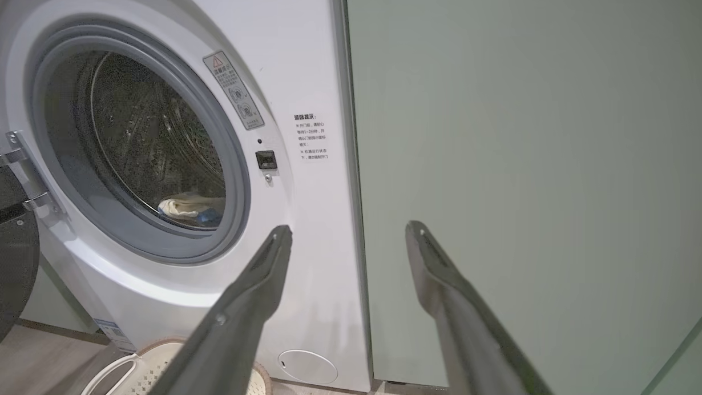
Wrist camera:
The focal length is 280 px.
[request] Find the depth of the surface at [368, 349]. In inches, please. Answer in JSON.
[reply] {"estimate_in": 17.8}
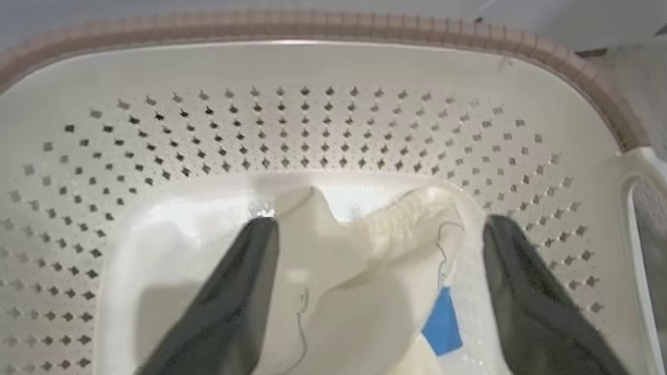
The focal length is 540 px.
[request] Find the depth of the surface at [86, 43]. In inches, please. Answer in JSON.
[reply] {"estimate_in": 9.4}
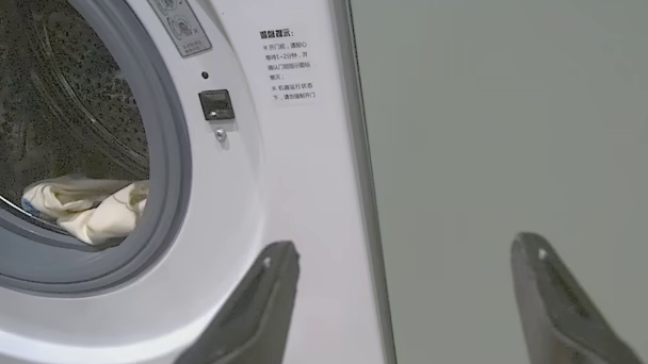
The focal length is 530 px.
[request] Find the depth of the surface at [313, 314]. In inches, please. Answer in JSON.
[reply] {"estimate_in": 17.9}
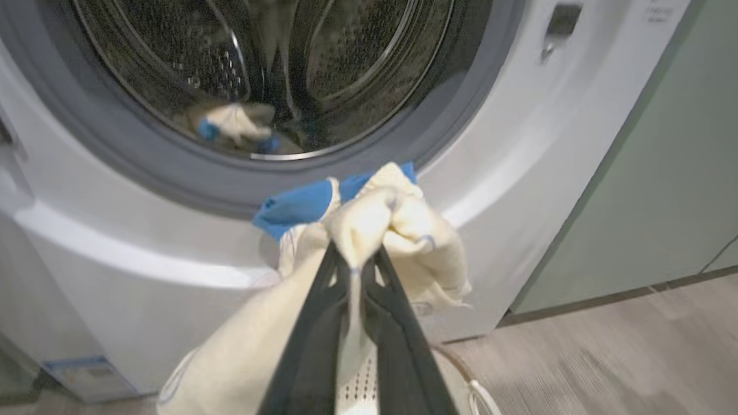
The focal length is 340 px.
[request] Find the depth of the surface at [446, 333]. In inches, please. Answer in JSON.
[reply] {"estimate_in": 20.4}
